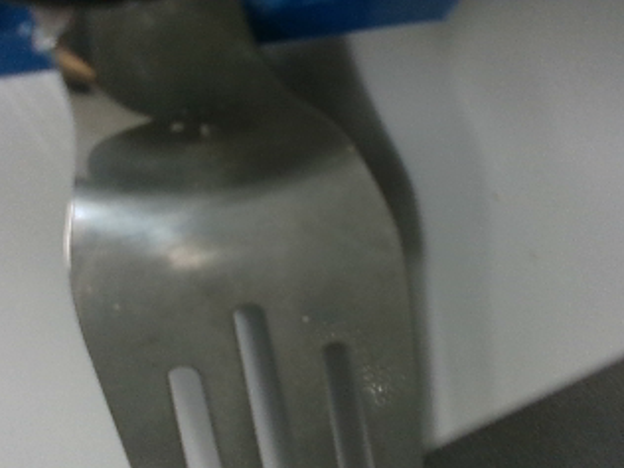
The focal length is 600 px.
The distance from the camera to point (567, 109) is 87 mm.
The camera sees point (407, 255) at a depth of 95 mm.
Seen from the camera, point (522, 139) lies at a depth of 89 mm.
Point (429, 214) appears at a camera distance of 93 mm.
Point (32, 297) has a depth from the camera of 89 mm.
Point (431, 143) has a depth from the camera of 87 mm.
The direct distance between point (567, 109) and point (522, 139) works out to 7 mm.
The range from the camera to point (455, 178) is 90 mm.
